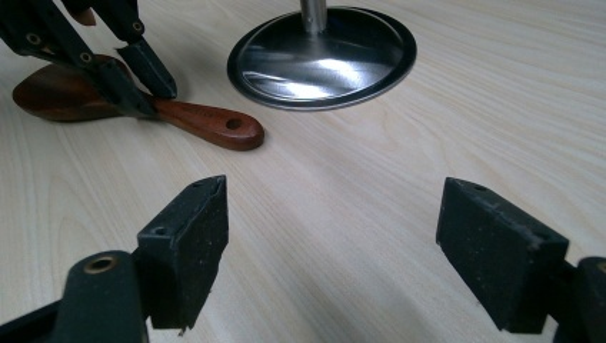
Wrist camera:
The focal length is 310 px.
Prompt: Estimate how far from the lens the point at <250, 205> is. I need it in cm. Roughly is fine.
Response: 16 cm

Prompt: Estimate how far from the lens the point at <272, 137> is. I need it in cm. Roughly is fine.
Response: 19 cm

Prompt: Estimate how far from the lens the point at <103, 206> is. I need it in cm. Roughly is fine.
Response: 17 cm

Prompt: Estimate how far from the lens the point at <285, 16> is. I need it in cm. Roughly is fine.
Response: 28 cm

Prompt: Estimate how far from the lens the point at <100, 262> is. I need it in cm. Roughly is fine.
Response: 6 cm

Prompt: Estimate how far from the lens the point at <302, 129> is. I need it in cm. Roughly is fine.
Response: 19 cm

